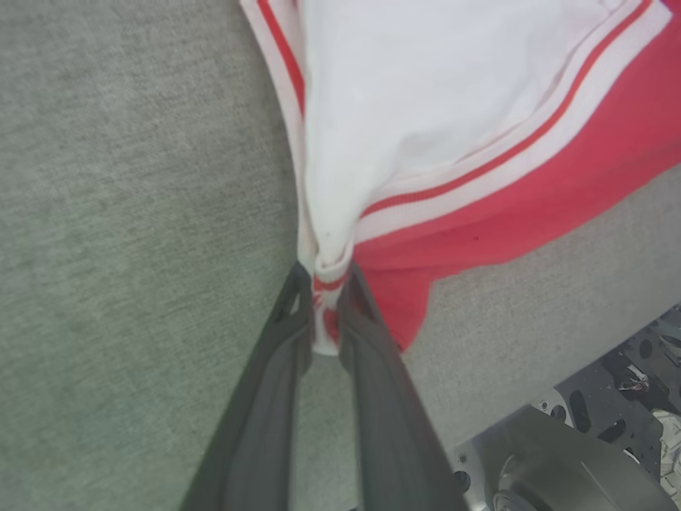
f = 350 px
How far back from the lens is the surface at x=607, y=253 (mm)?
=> Somewhere near 151 mm.
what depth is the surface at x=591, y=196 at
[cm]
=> I'd say 13.5 cm.
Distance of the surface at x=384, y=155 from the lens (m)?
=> It's about 0.099 m away.
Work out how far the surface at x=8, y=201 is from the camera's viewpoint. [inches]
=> Close to 3.4 in.
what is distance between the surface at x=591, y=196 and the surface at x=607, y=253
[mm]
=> The distance is about 34 mm.
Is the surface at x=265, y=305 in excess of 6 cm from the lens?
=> Yep.
